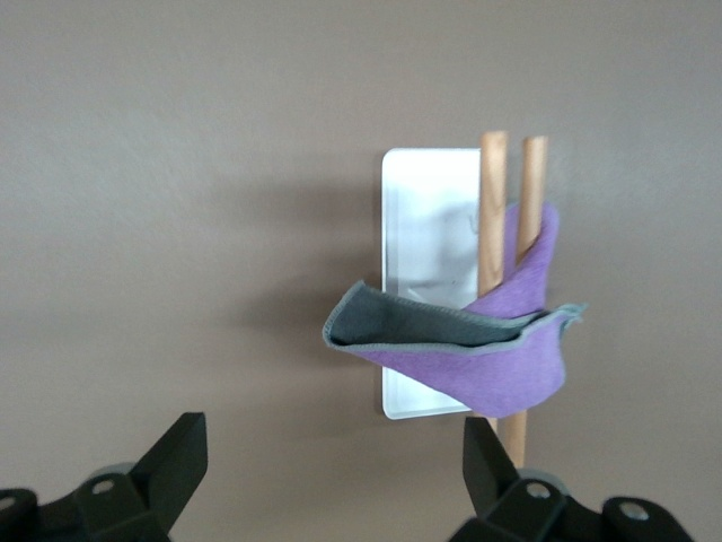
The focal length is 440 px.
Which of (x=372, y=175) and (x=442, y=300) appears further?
(x=442, y=300)

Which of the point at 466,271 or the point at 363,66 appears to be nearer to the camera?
the point at 363,66

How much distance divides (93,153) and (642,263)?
1.649 ft

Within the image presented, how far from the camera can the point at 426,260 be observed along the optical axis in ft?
1.27

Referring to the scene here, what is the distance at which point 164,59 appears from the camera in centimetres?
32.3

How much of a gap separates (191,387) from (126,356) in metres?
0.06

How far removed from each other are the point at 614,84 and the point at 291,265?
336mm

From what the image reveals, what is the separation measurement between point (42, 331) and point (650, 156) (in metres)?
0.56

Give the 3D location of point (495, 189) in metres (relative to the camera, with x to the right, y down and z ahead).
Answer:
(0.076, -0.050, 0.254)

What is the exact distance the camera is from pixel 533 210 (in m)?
0.29

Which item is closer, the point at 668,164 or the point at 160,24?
the point at 160,24

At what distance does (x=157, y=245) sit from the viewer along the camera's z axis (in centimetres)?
34.5

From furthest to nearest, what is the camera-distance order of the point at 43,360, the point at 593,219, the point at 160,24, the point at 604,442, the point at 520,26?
1. the point at 604,442
2. the point at 593,219
3. the point at 520,26
4. the point at 43,360
5. the point at 160,24

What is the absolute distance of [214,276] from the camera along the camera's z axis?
14.11 inches

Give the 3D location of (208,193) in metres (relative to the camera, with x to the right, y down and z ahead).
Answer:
(-0.124, -0.065, 0.346)

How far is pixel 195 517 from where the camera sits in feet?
1.29

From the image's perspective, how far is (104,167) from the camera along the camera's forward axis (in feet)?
1.07

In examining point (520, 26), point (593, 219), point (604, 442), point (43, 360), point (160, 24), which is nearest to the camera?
point (160, 24)

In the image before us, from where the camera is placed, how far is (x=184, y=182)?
0.34 m

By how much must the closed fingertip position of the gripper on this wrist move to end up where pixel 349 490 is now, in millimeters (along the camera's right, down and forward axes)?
(-4, 144, 254)

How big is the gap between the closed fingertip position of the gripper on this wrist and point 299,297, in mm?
221

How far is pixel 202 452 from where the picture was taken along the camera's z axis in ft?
0.48

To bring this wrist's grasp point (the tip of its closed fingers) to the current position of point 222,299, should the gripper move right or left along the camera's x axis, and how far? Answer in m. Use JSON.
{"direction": "left", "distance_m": 0.107}

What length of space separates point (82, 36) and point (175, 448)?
323mm

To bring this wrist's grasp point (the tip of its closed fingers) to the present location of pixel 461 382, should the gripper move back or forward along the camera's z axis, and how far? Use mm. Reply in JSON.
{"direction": "forward", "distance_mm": 104}

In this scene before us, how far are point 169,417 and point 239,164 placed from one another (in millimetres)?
221

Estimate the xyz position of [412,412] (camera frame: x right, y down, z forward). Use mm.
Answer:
(45, 129, 413)
